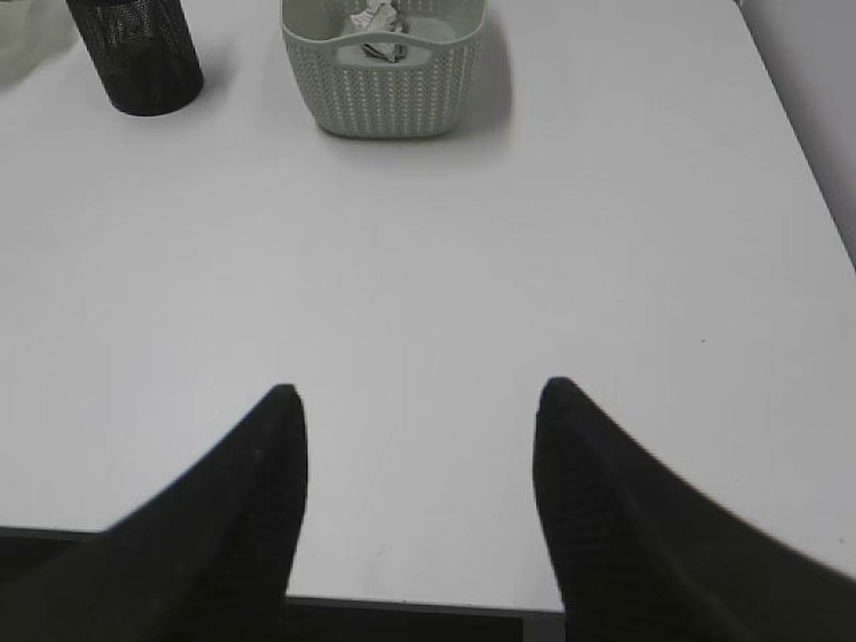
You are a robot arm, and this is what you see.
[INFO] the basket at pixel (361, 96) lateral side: left
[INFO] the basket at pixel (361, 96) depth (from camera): 19 inches
